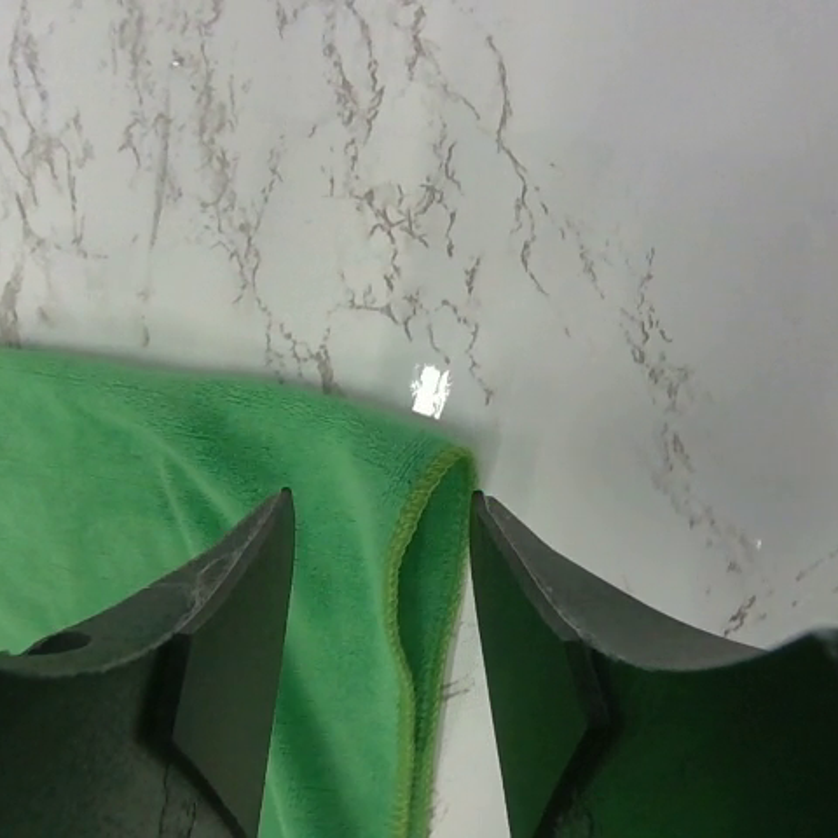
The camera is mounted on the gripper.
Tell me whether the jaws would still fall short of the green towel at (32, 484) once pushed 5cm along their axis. yes
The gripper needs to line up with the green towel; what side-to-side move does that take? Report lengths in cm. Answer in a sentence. My estimate is 14cm to the left.
